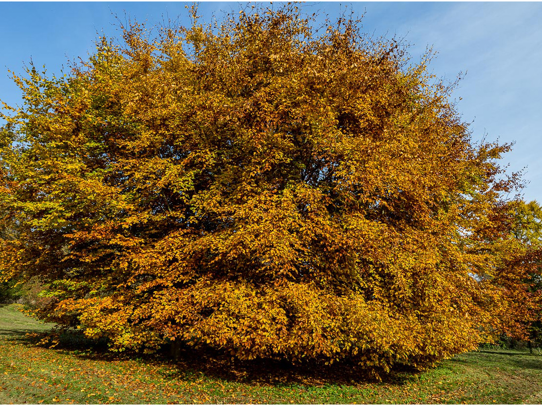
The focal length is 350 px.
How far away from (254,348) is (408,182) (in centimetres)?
583

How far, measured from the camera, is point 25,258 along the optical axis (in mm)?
11603

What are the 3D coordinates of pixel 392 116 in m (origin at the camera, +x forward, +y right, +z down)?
(11.34, 3.96, -2.82)

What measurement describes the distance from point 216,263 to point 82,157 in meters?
5.93

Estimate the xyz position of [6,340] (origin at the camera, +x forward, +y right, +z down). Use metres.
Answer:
(12.79, -9.45, 4.92)

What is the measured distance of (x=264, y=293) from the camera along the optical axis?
368 inches

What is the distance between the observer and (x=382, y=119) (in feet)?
36.4

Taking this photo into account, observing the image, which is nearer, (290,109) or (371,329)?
(371,329)

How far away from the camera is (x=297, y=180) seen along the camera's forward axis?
1035 centimetres

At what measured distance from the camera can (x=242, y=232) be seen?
28.6 feet

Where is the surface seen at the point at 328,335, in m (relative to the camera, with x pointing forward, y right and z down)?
(8.38, 1.38, 3.17)

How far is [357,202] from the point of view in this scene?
9.72 m

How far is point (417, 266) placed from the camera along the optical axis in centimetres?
890

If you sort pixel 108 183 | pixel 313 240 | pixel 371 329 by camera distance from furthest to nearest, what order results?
pixel 108 183
pixel 313 240
pixel 371 329

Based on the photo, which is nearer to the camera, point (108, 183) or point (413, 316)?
point (413, 316)

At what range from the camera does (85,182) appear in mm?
9864

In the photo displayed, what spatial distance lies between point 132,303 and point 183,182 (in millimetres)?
3925

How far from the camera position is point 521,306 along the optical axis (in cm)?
1497

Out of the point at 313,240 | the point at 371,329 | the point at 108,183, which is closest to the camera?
the point at 371,329

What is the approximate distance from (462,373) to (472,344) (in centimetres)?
388

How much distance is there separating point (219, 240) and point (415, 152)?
6567 mm

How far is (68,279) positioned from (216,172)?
5.83m
